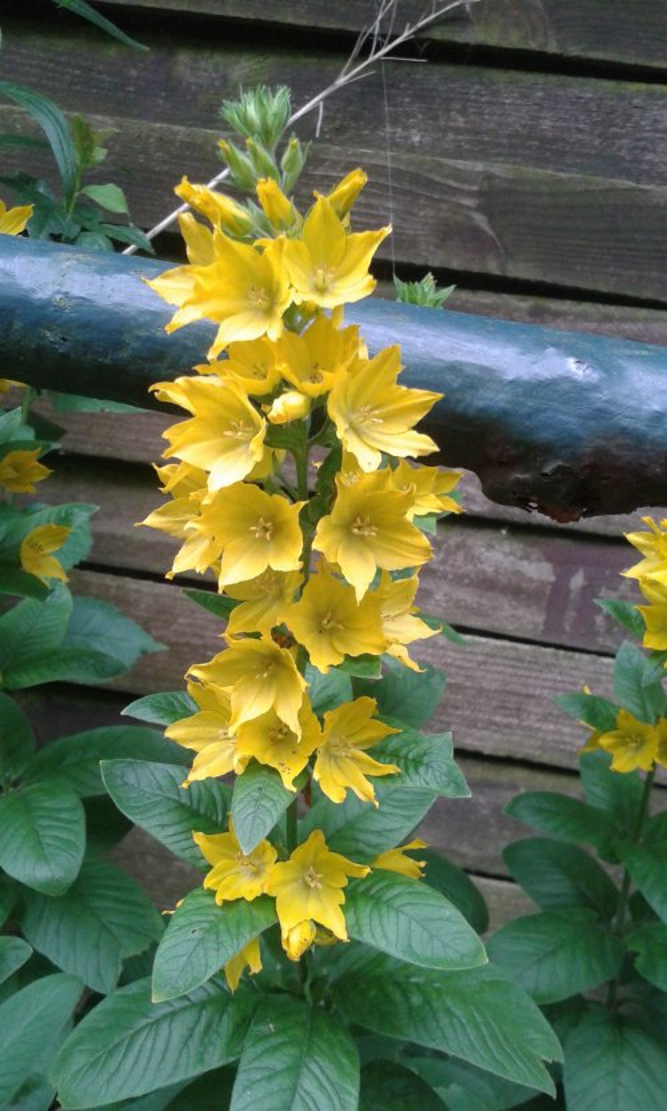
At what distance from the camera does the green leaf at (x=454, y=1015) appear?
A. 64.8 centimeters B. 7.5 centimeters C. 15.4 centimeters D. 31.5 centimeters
A
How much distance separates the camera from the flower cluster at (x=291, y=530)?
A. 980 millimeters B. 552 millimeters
B
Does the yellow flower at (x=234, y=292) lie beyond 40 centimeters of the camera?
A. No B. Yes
B
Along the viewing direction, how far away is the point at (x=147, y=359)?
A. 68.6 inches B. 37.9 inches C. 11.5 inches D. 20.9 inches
D
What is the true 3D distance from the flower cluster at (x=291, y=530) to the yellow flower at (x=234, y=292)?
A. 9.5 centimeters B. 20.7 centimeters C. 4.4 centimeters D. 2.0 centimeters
A
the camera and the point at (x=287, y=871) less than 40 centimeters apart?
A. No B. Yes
A
